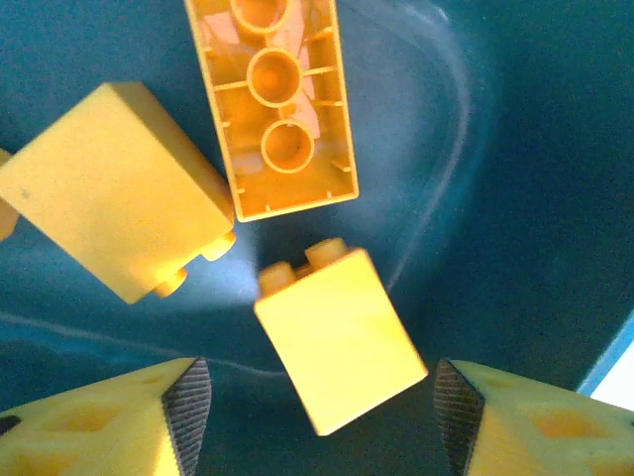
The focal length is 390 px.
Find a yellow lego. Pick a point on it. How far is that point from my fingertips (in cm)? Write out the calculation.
Where the fingertips would meet: pixel (322, 379), depth ≈ 9.3 cm
Yellow lego: pixel (329, 319), depth ≈ 10.0 cm
Ahead = object depth − fingertip depth = 10.0 − 9.3 = 0.7 cm
Right of the fingertips ≈ 0.2 cm
Down from the fingertips ≈ -1.3 cm
Straight-line distance = √(ahead² + right² + down²) = √(0.7² + 0.2² + (-1.3)²) = 1.5 cm
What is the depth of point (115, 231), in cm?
8.4
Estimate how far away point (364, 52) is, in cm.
10.9
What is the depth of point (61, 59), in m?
0.097
